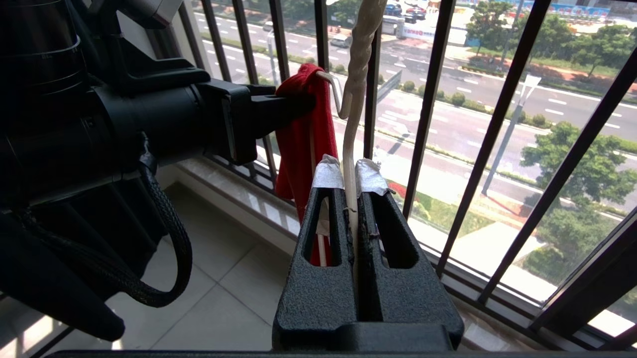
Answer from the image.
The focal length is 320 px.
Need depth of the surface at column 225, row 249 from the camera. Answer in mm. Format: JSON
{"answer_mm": 1463}
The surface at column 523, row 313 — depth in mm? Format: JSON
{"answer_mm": 895}
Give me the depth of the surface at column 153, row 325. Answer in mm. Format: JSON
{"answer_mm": 1192}
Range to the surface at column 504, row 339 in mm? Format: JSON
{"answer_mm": 888}
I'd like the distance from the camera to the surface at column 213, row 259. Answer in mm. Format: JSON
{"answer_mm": 1433}
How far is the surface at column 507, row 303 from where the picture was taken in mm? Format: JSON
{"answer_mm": 918}
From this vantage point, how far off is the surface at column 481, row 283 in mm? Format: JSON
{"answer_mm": 963}
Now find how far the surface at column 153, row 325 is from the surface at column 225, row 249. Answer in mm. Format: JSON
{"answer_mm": 402}
